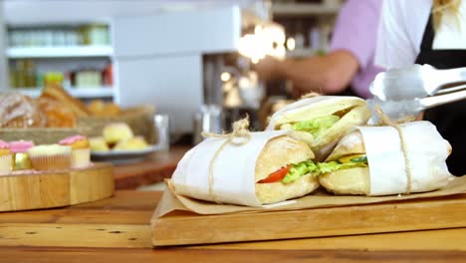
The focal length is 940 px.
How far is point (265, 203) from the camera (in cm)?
95.8
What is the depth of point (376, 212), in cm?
94.6
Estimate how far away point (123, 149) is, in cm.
208.6
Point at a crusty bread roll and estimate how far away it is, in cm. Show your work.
Pixel: (362, 173)
Endpoints: (321, 174), (443, 176)
Size in pixels = √((443 - 321)² + (176 - 174)²) = 122 px
Actual size ≈ 12.5 cm
Distance = focal length · actual size / size in pixels = 940 · 12.5 / 122 = 96.3 cm
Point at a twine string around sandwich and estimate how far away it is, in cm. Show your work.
Pixel: (231, 138)
Endpoints: (209, 195), (246, 116)
Size in pixels = √((246 - 209)² + (195 - 116)²) = 87 px
Actual size ≈ 9.0 cm
Distance = focal length · actual size / size in pixels = 940 · 9.0 / 87 = 97.2 cm
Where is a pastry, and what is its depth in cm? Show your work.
Pixel: (65, 100)
Endpoints: (45, 87), (88, 114)
Size in pixels = √((88 - 45)² + (114 - 87)²) = 51 px
Actual size ≈ 12.3 cm
Distance = focal length · actual size / size in pixels = 940 · 12.3 / 51 = 226.7 cm
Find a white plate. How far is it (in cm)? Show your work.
Pixel: (123, 155)
Endpoints: (92, 157), (156, 149)
Size in pixels = √((156 - 92)² + (157 - 149)²) = 64 px
Actual size ≈ 14.6 cm
Distance = focal length · actual size / size in pixels = 940 · 14.6 / 64 = 214.4 cm
